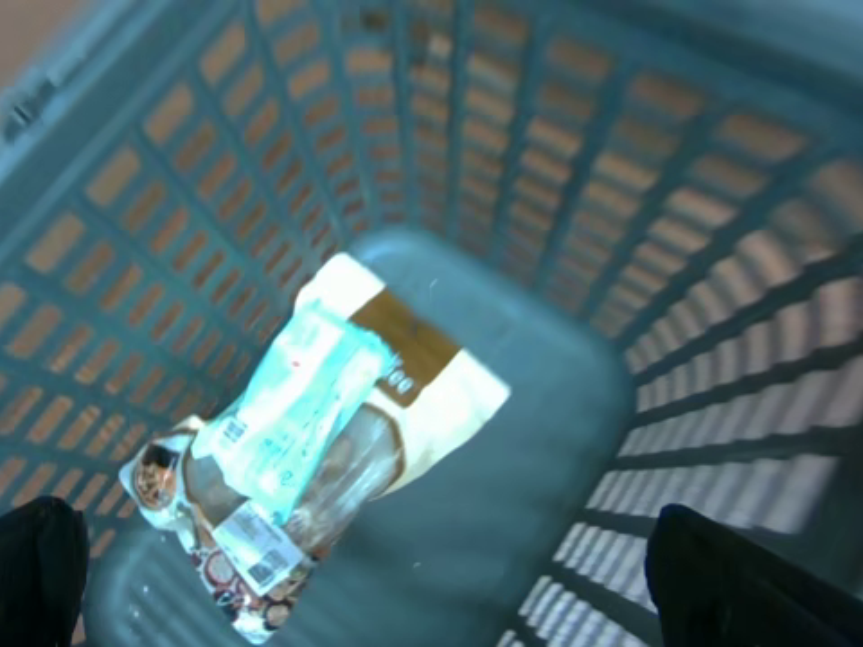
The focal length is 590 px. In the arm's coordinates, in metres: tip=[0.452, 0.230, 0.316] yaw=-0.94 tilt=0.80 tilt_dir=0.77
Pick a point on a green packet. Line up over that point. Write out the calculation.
Green packet: pixel (270, 437)
Where the gripper would land: (422, 527)
Error right in the picture ≈ -0.084 m
Error up in the picture ≈ 0.049 m
Picture right, in the arm's axes = (cos(yaw), sin(yaw)) = (cos(-0.94), sin(-0.94)) = (0.590, -0.808)
Picture up, in the arm's axes = (-sin(yaw), cos(yaw)) = (0.808, 0.590)
Move = error right * picture right + error up * picture up = -0.084 * (0.590, -0.808) + 0.049 * (0.808, 0.590) = (-0.010, 0.097) m
Goal = tip + move = (0.452, 0.230) + (-0.010, 0.097) = (0.442, 0.327) m
Distance to move = sqrt((-0.010)^2 + 0.097^2) = 0.098 m
Lined up before moving (within 0.02 m)? 0.098 >= 0.02, so no
